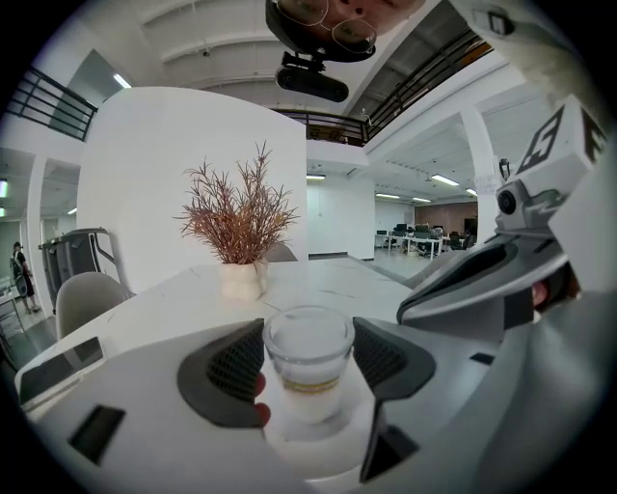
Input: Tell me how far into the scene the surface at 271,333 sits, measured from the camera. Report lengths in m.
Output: ~0.077 m.
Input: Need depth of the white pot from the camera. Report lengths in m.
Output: ~0.260 m.
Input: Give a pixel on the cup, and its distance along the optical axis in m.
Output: 308,362, 0.061 m
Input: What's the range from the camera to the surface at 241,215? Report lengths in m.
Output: ~0.251 m.
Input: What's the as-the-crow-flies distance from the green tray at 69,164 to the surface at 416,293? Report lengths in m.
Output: I can't answer that: there isn't a green tray in the photo.
